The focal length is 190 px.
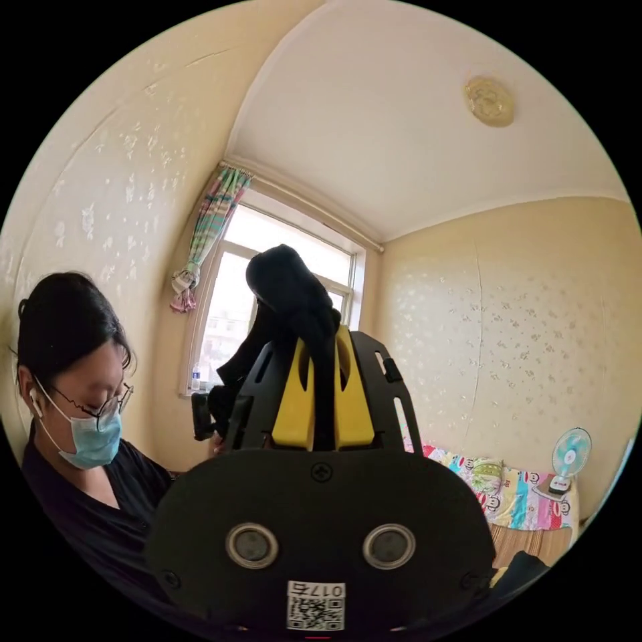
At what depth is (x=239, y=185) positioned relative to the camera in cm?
129.8

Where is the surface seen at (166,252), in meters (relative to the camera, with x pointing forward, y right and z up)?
(0.951, -1.038, 0.511)

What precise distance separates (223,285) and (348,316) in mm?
1616

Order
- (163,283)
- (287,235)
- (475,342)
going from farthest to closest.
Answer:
(287,235), (475,342), (163,283)

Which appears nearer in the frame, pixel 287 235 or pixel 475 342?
pixel 475 342

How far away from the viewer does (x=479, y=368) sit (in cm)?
138.7

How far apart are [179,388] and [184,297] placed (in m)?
0.721

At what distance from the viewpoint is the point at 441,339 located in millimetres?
1778

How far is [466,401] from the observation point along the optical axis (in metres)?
1.416

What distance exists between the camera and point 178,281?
110.4cm

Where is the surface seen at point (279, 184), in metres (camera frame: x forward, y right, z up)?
(1.592, -0.422, 1.500)

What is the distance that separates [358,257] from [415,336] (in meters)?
1.356

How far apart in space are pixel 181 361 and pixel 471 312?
2.690 m

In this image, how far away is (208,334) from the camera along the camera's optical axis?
4.980 ft

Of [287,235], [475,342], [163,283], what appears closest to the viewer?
[163,283]

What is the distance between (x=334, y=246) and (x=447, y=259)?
1.465m

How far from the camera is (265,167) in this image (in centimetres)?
143.2

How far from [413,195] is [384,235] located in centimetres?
84.8

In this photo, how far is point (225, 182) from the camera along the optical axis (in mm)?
1211

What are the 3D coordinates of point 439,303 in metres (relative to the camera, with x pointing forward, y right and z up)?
(1.847, 1.344, 0.280)

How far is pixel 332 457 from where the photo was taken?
49 mm

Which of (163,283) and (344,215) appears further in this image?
(344,215)

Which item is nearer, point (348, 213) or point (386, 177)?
point (386, 177)
